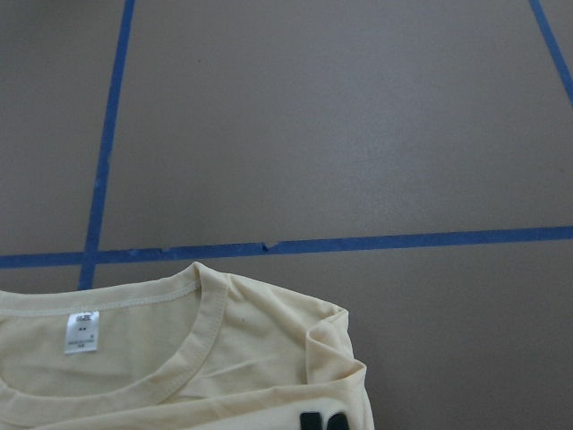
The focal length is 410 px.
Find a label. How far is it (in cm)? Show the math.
Pixel: (82, 324)
Opposite edges: (80, 351), (82, 313)
Size in the image = √((82 − 80)² + (351 − 313)²) = 38 px
True size ≈ 2.5 cm
Distance from the camera = focal length × true size / size in the image = 410 × 2.5 / 38 = 27.0 cm
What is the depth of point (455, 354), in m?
0.267
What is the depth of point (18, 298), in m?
0.285
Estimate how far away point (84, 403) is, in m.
0.255
